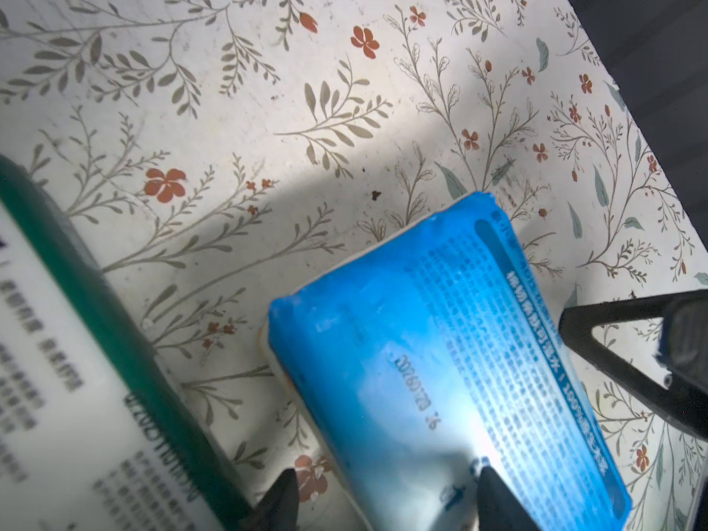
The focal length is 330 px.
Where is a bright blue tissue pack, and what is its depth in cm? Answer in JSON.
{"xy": [449, 360], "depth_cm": 9.2}
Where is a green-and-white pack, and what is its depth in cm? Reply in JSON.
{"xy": [13, 360], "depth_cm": 6.7}
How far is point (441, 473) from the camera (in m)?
0.09
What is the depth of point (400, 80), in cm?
18.8
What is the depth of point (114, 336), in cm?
7.8
